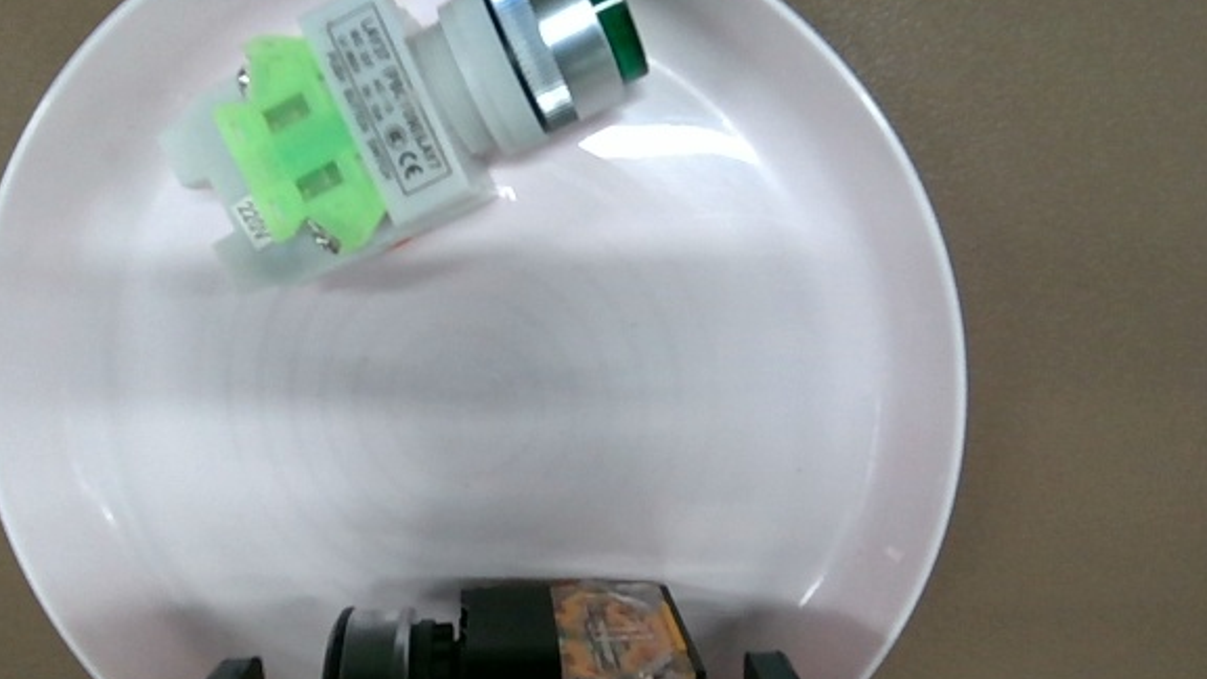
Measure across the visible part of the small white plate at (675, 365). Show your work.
Actual size ≈ 18.1 cm
Opposite edges: (52, 86), (887, 647)
Size in the image = √((887 - 52)² + (647 - 86)²) = 1006 px
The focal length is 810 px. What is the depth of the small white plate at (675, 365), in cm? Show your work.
Distance = focal length · actual size / size in the image = 810 · 18.1 / 1006 = 14.6 cm
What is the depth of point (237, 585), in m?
0.176
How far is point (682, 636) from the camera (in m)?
0.155
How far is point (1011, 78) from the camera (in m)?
0.146
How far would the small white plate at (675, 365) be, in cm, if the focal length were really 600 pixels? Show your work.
Distance = focal length · actual size / size in the image = 600 · 18.1 / 1006 = 10.8 cm
